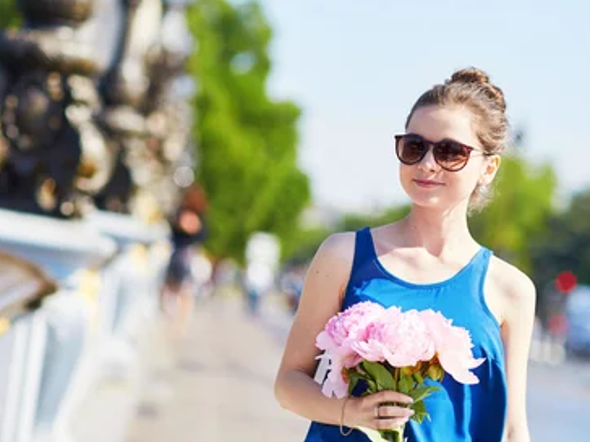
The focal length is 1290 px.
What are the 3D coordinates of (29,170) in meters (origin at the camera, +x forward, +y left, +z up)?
(6.00, 1.22, 0.23)

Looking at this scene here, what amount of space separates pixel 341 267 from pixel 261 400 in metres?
11.1

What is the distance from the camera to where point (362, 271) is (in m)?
2.90

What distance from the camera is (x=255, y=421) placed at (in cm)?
1203

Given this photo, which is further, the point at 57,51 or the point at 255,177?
the point at 255,177

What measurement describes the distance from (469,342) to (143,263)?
14008 mm

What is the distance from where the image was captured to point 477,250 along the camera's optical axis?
3.04 metres

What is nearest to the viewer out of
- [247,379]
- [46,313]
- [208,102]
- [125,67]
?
[46,313]

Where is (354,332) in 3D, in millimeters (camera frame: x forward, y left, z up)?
(2660, -122, -231)

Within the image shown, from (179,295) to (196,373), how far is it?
339 centimetres

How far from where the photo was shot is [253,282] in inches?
1582

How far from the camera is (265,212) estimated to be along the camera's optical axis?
60.3 metres

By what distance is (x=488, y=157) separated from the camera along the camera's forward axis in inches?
120

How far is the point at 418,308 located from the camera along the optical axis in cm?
283

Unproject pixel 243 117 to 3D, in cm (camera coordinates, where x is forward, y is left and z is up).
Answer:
(5807, 229, 465)

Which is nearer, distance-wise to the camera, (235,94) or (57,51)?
(57,51)

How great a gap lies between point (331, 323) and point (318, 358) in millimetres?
234

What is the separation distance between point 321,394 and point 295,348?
0.61ft

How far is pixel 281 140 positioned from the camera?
5981 centimetres

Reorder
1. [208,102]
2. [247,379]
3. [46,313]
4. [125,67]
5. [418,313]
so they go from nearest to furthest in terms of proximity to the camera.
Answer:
[418,313] < [46,313] < [125,67] < [247,379] < [208,102]

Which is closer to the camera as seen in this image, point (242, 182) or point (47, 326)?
point (47, 326)

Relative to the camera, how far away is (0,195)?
610 centimetres

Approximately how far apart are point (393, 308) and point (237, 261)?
6299cm
